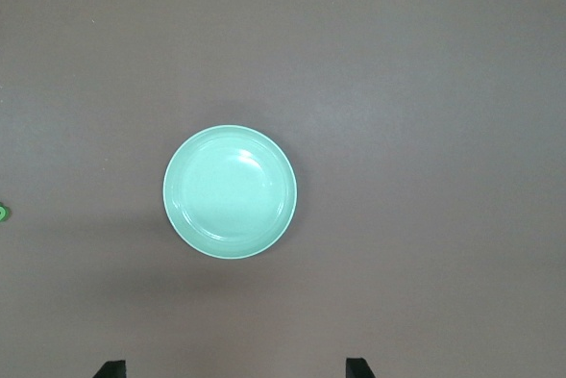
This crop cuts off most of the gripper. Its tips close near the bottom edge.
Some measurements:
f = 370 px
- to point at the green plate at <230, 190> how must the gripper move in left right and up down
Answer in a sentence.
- That's 3.2 cm to the left and 7.2 cm up.
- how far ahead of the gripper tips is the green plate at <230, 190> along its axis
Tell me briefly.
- Roughly 41.8 cm.
